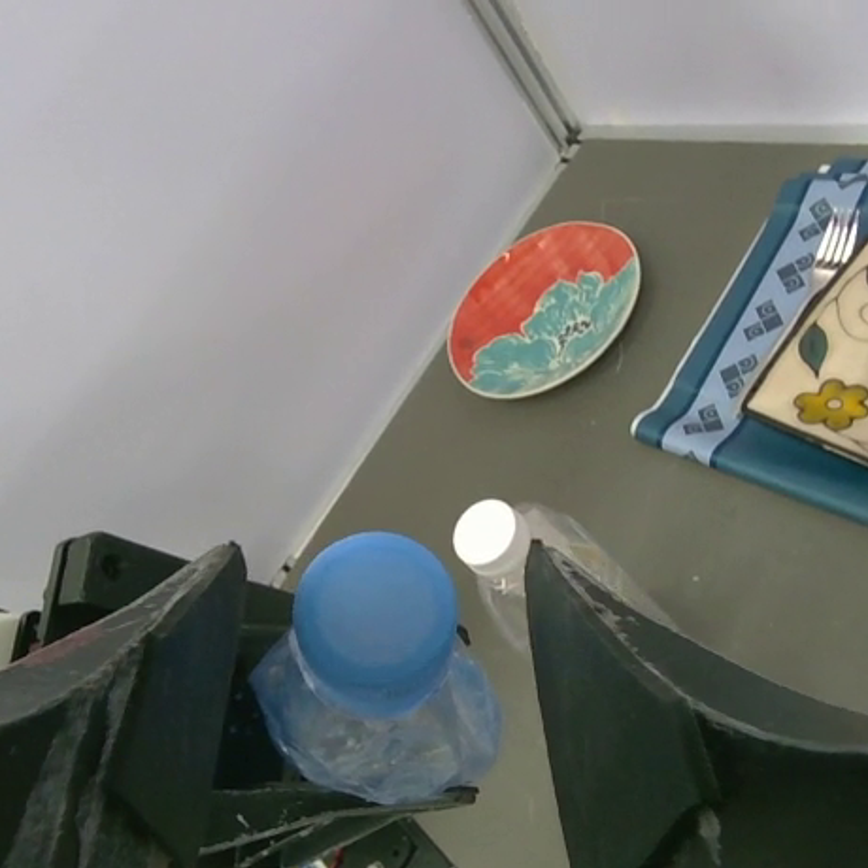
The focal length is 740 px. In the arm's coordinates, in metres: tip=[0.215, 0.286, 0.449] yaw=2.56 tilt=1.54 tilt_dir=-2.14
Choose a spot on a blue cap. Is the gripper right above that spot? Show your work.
Blue cap: at (376, 597)
Going straight down, the gripper lands at: (385, 559)
Error right in the picture: about 0.000 m
Error up in the picture: about -0.009 m
Picture right, in the arm's axes = (cos(yaw), sin(yaw)) = (cos(2.56), sin(2.56)) = (-0.836, 0.549)
Picture up, in the arm's axes = (-sin(yaw), cos(yaw)) = (-0.549, -0.836)
Move = error right * picture right + error up * picture up = 0.000 * (-0.836, 0.549) + (-0.009) * (-0.549, -0.836) = (0.005, 0.008) m
Goal = tip + move = (0.215, 0.286) + (0.005, 0.008) = (0.220, 0.294) m
Distance to move = sqrt(0.005^2 + 0.008^2) = 0.009 m
Lined up (within 0.02 m)? 0.009 < 0.02, so yes
